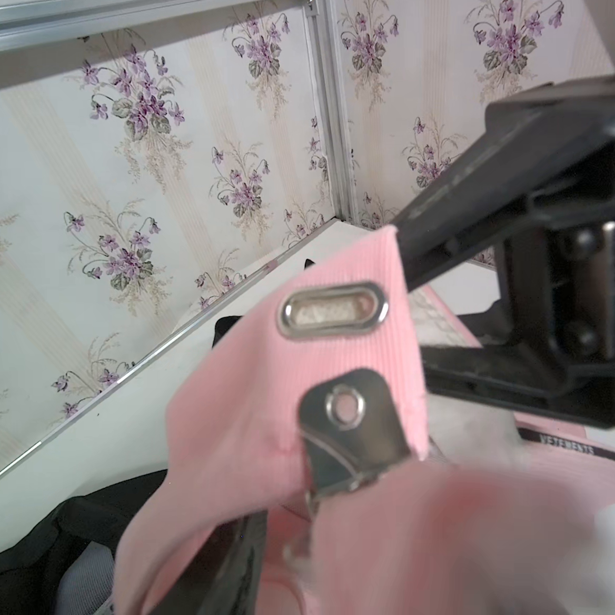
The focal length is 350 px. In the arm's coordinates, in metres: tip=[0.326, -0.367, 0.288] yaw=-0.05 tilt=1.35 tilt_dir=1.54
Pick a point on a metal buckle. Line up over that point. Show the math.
Metal buckle: pixel (353, 421)
Going straight down, the gripper lands at: (356, 495)
Gap right in the image ≈ 0.003 m
Gap up in the image ≈ -0.008 m, after correcting for the viewing angle (in raw pixels, the point is above the landing spot)
Image right, in the arm's axes = (cos(yaw), sin(yaw)) = (cos(-0.05), sin(-0.05)) = (0.999, -0.050)
Image up, in the arm's axes = (-sin(yaw), cos(yaw)) = (0.050, 0.999)
Move = gap right × image right + gap up × image up = 0.003 × (0.999, -0.050) + (-0.008) × (0.050, 0.999) = (0.003, -0.008) m
Goal = tip + move = (0.326, -0.367) + (0.003, -0.008) = (0.329, -0.375) m
Length of the move = √(0.003² + (-0.008)²) = 0.009 m
Lined up before moving (within 0.02 m)? 0.009 < 0.02, so yes
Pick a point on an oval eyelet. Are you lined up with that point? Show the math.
Oval eyelet: pixel (331, 310)
Going straight down, the gripper lands at: (356, 495)
Gap right in the image ≈ 0.000 m
Gap up in the image ≈ 0.012 m
Image right, in the arm's axes = (cos(yaw), sin(yaw)) = (cos(-0.05), sin(-0.05)) = (0.999, -0.050)
Image up, in the arm's axes = (-sin(yaw), cos(yaw)) = (0.050, 0.999)
Move = gap right × image right + gap up × image up = 0.000 × (0.999, -0.050) + 0.012 × (0.050, 0.999) = (0.001, 0.012) m
Goal = tip + move = (0.326, -0.367) + (0.001, 0.012) = (0.327, -0.355) m
Length of the move = √(0.001² + 0.012²) = 0.012 m
Lined up (within 0.02 m)? 0.012 < 0.02, so yes
